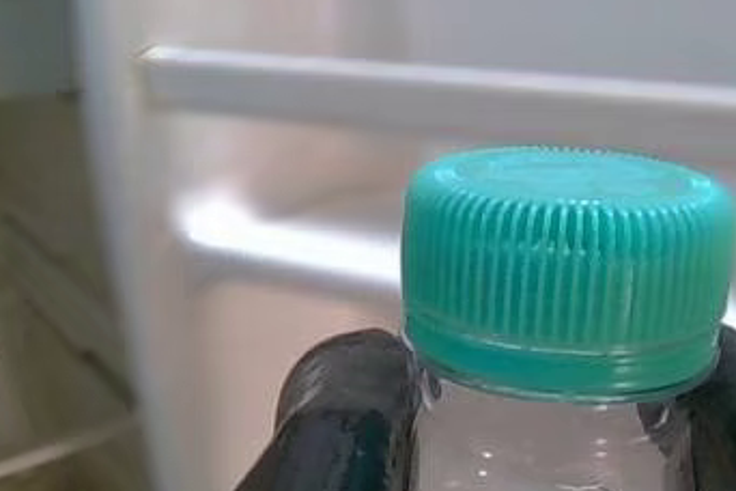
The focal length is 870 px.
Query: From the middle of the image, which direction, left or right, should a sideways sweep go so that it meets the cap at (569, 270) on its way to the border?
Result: Right
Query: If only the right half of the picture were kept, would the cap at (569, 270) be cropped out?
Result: No
